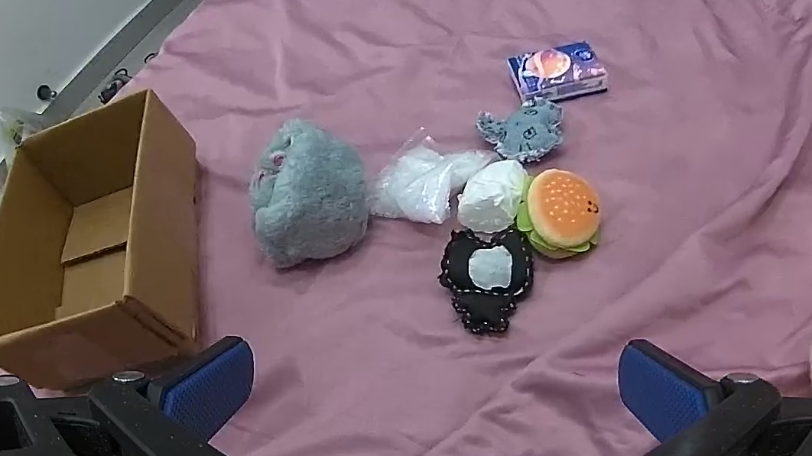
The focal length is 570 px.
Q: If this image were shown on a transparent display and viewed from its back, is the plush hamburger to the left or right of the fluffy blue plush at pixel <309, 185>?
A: Left.
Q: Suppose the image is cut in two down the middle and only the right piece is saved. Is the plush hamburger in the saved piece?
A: Yes.
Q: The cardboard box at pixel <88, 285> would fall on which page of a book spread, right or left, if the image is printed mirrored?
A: Right.
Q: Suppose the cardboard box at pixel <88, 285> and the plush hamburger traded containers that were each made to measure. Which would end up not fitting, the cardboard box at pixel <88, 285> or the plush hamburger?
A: The cardboard box.
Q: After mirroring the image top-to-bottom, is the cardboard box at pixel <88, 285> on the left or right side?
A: Left.
